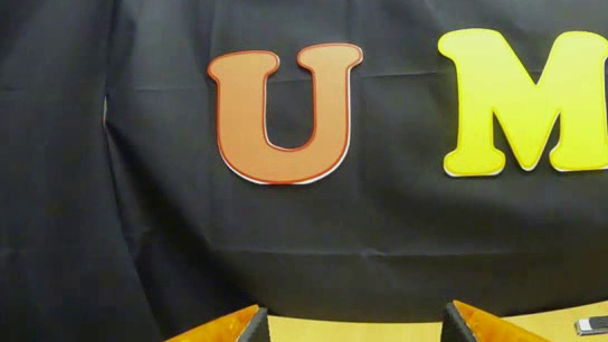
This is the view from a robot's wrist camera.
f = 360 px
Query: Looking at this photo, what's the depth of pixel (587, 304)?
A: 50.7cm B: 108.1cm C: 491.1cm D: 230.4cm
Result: A
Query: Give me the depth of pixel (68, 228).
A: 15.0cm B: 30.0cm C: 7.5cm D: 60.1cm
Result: D
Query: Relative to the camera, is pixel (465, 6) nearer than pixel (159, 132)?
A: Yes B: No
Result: A
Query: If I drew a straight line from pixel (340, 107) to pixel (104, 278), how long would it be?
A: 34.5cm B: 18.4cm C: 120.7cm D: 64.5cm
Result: D
